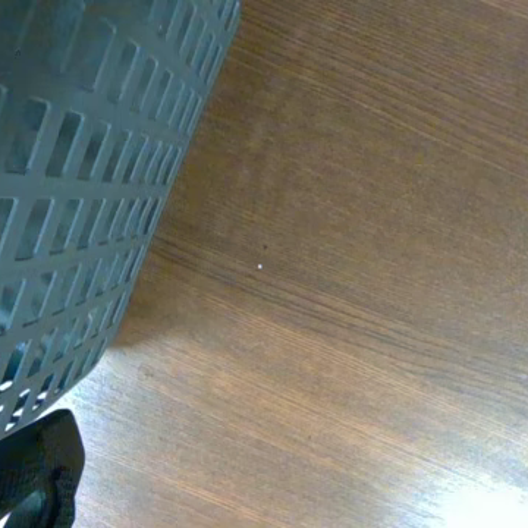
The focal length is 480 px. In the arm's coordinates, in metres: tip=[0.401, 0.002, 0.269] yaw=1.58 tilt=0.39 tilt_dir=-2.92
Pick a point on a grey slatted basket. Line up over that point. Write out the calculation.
Grey slatted basket: at (33, 101)
Where the gripper would land: (348, 283)
Offset right in the image ≈ -0.100 m
Offset up in the image ≈ 0.082 m
Image right, in the arm's axes = (cos(yaw), sin(yaw)) = (cos(1.58), sin(1.58)) = (-0.009, 1.000)
Image up, in the arm's axes = (-sin(yaw), cos(yaw)) = (-1.000, -0.009)
Move = offset right × image right + offset up × image up = -0.100 × (-0.009, 1.000) + 0.082 × (-1.000, -0.009) = (-0.081, -0.101) m
Target = tip + move = (0.401, 0.002) + (-0.081, -0.101) = (0.320, -0.099) m
Length of the move = √((-0.081)² + (-0.101)²) = 0.129 m
Lined up before the move (within 0.02 m)? 0.129 ≥ 0.02, so no
